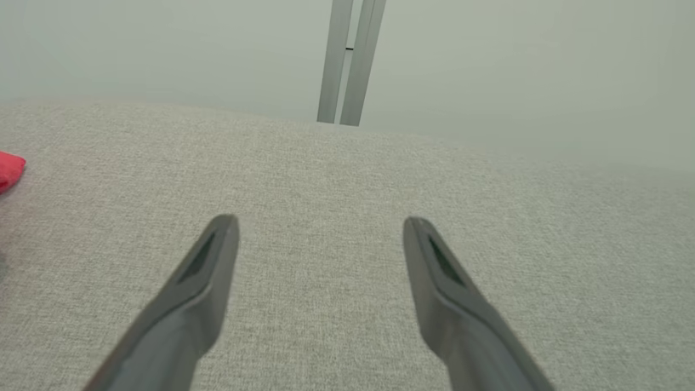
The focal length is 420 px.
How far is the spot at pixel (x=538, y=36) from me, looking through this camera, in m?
It's about 0.720 meters away.
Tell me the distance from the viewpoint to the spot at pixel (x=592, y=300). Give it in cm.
26.7 centimeters.
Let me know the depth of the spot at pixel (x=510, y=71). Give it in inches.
29.4 inches, roughly.
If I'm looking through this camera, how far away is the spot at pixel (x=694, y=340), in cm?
25.5 centimeters.
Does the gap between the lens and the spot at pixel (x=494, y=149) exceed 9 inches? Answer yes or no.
Yes.
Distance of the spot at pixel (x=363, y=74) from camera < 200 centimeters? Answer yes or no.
Yes.
